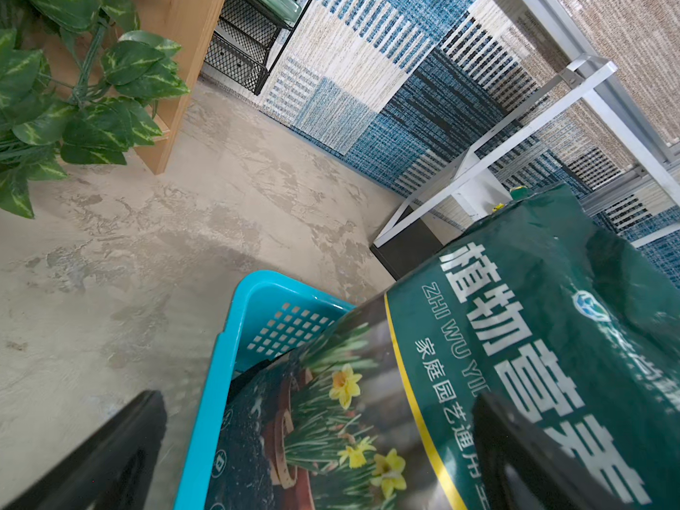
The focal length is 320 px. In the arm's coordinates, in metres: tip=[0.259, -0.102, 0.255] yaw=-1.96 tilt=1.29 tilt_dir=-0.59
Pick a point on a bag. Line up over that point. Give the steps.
Bag: pixel (538, 314)
Where the gripper would land: (180, 472)
Gap right in the picture ~ 0.138 m
Gap up in the picture ~ 0.063 m
Picture right, in the arm's axes = (cos(yaw), sin(yaw)) = (cos(-1.96), sin(-1.96)) = (-0.379, -0.925)
Picture up, in the arm's axes = (-sin(yaw), cos(yaw)) = (0.925, -0.379)
Move = gap right * picture right + gap up * picture up = 0.138 * (-0.379, -0.925) + 0.063 * (0.925, -0.379) = (0.006, -0.152) m
Target = tip + move = (0.259, -0.102) + (0.006, -0.152) = (0.265, -0.254) m
Distance to move = sqrt(0.006**2 + (-0.152)**2) = 0.152 m
Lined up already (within 0.02 m)? 0.152 >= 0.02, so no
